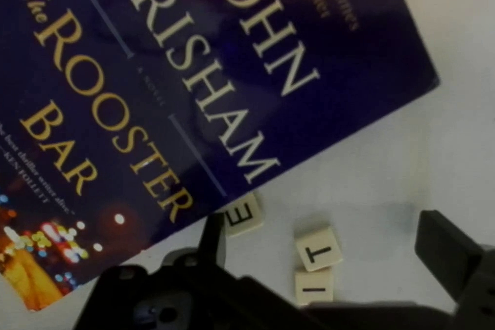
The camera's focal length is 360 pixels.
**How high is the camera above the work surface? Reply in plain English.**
The lens's height over the work surface is 6.1 inches.

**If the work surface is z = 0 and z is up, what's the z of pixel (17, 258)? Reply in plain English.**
Pixel (17, 258) is 1.2 inches above the work surface.

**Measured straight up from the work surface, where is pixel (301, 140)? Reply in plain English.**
Measured up from the work surface, pixel (301, 140) is at 1.1 inches.

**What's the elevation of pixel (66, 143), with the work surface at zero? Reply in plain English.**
Measured up from the work surface, pixel (66, 143) is at 1.2 inches.

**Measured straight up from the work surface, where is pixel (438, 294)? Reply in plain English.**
Measured up from the work surface, pixel (438, 294) is at 0.0 inches.

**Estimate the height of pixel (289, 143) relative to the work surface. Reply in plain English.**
Relative to the work surface, the height of pixel (289, 143) is 1.1 inches.

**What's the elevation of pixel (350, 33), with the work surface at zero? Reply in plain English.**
Pixel (350, 33) is 1.2 inches above the work surface.

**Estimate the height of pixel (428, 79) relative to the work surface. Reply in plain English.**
Relative to the work surface, the height of pixel (428, 79) is 1.2 inches.

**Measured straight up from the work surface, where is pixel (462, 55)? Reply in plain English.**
Pixel (462, 55) is 0.0 inches above the work surface.

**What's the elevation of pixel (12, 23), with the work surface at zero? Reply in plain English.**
Relative to the work surface, the height of pixel (12, 23) is 1.2 inches.

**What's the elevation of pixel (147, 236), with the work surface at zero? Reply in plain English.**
Measured up from the work surface, pixel (147, 236) is at 1.1 inches.

